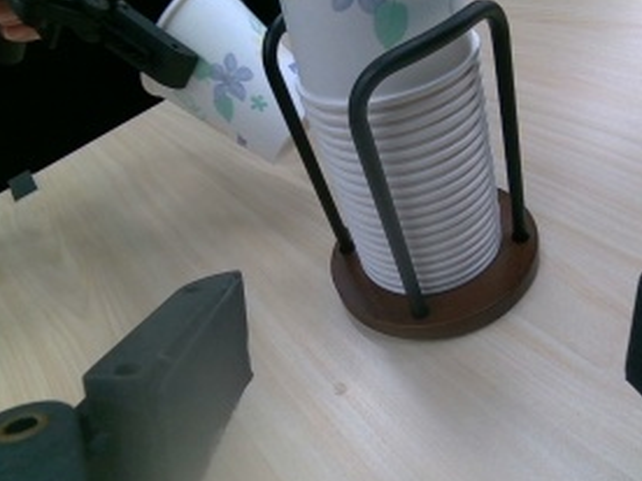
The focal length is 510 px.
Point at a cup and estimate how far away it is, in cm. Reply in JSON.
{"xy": [226, 96], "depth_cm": 25.9}
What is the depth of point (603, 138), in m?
0.303
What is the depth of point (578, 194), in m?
0.277
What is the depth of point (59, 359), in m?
0.286
